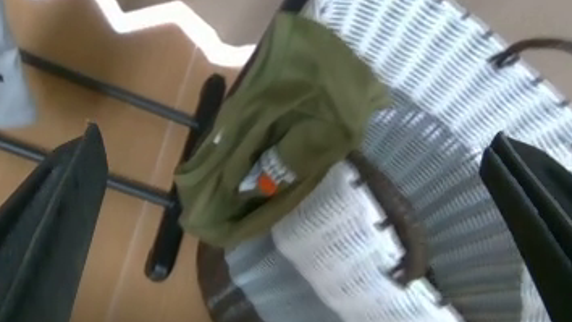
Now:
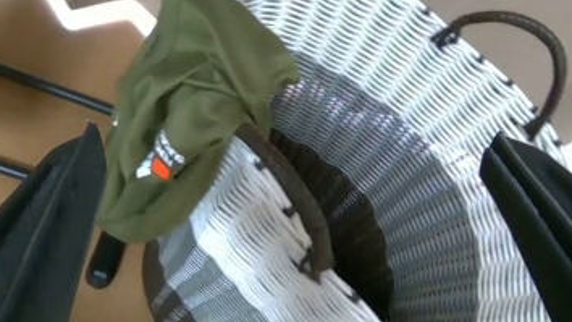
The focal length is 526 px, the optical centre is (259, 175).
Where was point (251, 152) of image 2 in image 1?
[350, 173]
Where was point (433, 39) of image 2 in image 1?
[490, 61]
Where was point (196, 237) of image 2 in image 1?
[275, 242]
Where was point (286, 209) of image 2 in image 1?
[379, 223]
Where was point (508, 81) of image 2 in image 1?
[560, 103]
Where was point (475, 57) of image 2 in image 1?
[530, 79]
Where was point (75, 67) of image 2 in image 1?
[124, 66]
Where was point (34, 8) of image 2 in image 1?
[85, 10]
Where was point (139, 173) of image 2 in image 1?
[242, 187]
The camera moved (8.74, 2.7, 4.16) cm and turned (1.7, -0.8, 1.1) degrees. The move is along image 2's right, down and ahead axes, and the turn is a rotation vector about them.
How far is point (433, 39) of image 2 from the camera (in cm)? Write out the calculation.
Same point in image 1: (490, 61)
Lens distortion: small
Corrected for the turn = (490, 61) rotated by (-1.7, 0.8, -1.1) degrees = (495, 72)
Disparity in x = 495 - 433 = 62 px
Pixels from centre = 495 - 259 = 236 px
Depth = (focal length · move right - pixels from centre · move ahead) / disparity = (526 · 8.74 - 236 · 4.16) / 62 = (4597.24 - 981.76) / 62 = 3615.48 / 62 = 58.3 cm
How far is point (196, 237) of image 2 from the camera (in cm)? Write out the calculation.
Same point in image 1: (275, 242)
Lens distortion: small
Corrected for the turn = (275, 242) rotated by (-1.7, 0.8, -1.1) degrees = (284, 258)
Disparity in x = 284 - 196 = 88 px
Pixels from centre = 284 - 259 = 25 px
Depth = (focal length · move right - pixels from centre · move ahead) / disparity = (526 · 8.74 - 25 · 4.16) / 88 = (4597.24 - 104) / 88 = 4493.24 / 88 = 51.1 cm
